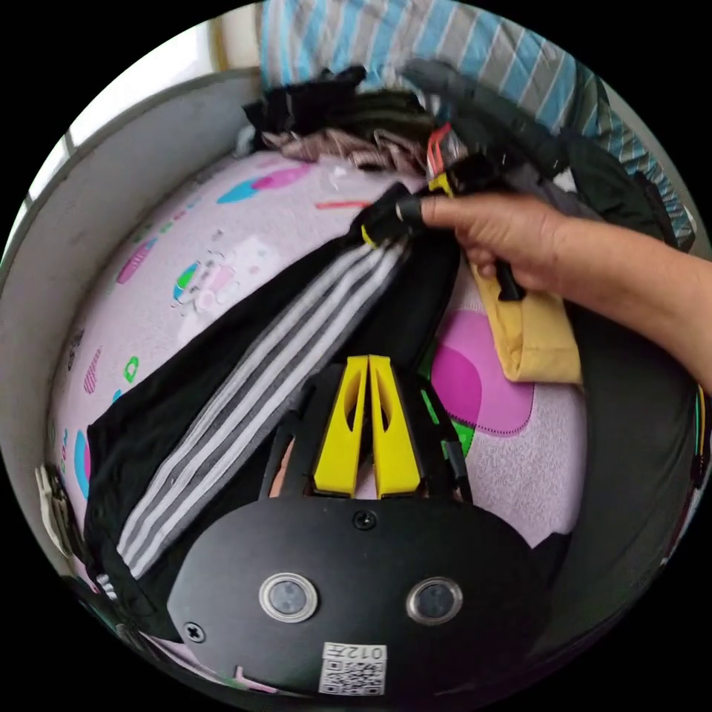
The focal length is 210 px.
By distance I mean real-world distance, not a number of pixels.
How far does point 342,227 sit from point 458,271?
222mm

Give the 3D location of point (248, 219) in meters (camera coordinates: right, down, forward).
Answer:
(-0.252, -0.318, 0.367)

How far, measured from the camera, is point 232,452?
195 mm

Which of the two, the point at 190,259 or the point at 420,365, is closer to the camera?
the point at 420,365

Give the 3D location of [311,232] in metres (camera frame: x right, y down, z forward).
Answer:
(-0.091, -0.238, 0.338)

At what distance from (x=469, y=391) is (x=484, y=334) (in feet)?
0.290

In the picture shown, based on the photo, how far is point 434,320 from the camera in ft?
0.826

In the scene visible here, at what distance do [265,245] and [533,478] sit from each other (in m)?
0.574

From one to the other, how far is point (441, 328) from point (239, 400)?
270 mm

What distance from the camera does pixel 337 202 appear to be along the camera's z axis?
373 millimetres

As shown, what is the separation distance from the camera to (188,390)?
0.709 feet

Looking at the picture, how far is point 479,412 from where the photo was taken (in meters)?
0.232

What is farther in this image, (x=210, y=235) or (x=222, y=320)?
(x=210, y=235)

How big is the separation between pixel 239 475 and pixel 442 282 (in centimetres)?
34.8

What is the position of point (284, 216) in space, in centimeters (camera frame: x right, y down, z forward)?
(-16.2, -30.8, 36.3)

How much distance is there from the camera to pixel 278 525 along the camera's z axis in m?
0.044

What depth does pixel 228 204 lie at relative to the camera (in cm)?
40.5

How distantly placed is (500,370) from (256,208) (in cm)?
59.5

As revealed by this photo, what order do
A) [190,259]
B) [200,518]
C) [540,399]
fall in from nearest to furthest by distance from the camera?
[200,518] < [540,399] < [190,259]

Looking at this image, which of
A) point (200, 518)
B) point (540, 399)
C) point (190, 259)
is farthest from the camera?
point (190, 259)

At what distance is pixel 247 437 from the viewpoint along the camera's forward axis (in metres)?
0.202

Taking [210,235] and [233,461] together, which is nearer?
[233,461]

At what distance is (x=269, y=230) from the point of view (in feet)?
1.139
